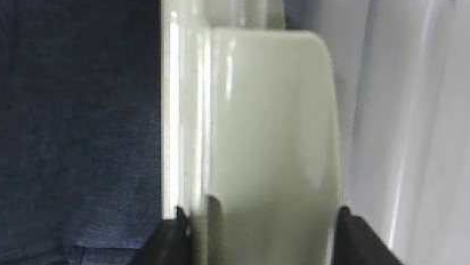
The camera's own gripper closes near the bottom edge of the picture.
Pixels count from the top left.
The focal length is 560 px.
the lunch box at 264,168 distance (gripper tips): 1 in.
